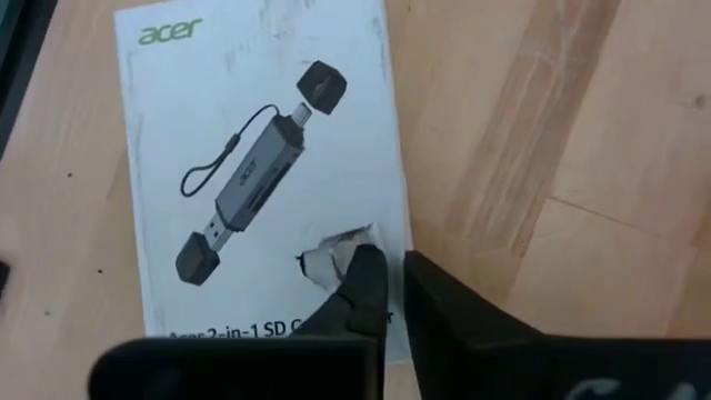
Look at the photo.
how much behind the point at [431, 350] is the white card seen at [261, 167]
Use a full sentence.
=> Relative to the point at [431, 350], the white card seen at [261, 167] is further back by 0.033 m.
how much behind the point at [166, 373] is the point at [389, 253]
Use a full sentence.
=> Relative to the point at [166, 373], the point at [389, 253] is further back by 0.067 m.
How far back from the lens is the point at [277, 141]? Use a full sentence.
=> The camera's distance to the point at [277, 141] comes out to 0.105 m.
Using depth, how far is the point at [239, 251] from the white card seen at [261, 167]? Use a full sentence.
=> The estimated distance from the white card seen at [261, 167] to the point at [239, 251] is 0.026 m.
Measure the point at [389, 253] to the point at [166, 147], straight line. Use a full sentence.
=> The point at [389, 253] and the point at [166, 147] are 0.073 m apart.
Where along the depth axis is the point at [166, 147], counting from the camera? Use a full sentence.
=> From where the picture was taken, the point at [166, 147] is about 0.107 m away.
distance from camera to the point at [239, 251]? Use a full sentence.
=> The point at [239, 251] is at a depth of 0.106 m.
what's the real distance the point at [431, 350] to the point at [166, 373]
Use a full sentence.
=> The segment joining the point at [431, 350] and the point at [166, 373] has a length of 0.052 m.
